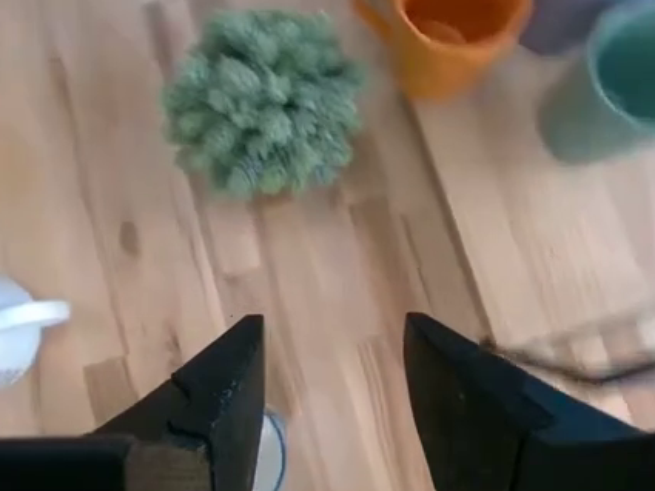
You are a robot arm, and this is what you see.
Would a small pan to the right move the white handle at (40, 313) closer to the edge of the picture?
yes
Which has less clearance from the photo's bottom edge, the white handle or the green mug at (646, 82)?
the white handle
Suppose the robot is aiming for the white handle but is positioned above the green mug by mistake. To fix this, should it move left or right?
left
